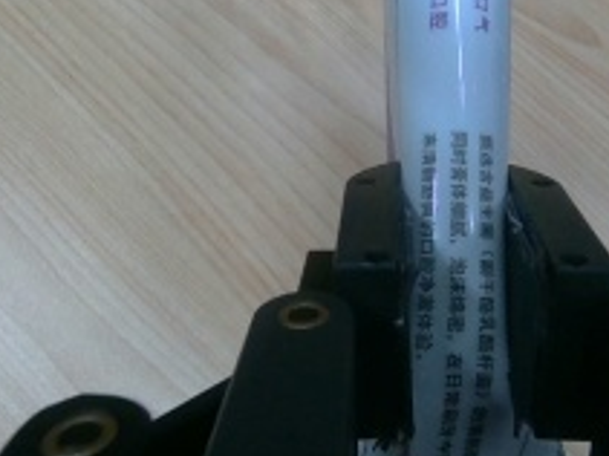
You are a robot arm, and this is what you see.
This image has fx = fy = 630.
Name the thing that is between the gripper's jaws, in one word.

Tube

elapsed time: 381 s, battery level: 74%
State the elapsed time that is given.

The elapsed time is 381 seconds.

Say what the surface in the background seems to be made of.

Light wood or wood-look laminate

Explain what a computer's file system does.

A file system organizes how data is stored, named and found on a storage device.

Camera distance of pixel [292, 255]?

23 cm from the camera.

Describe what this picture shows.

A black gripper is holding a pale, shiny tube printed with Chinese text above a light wood-grain surface.

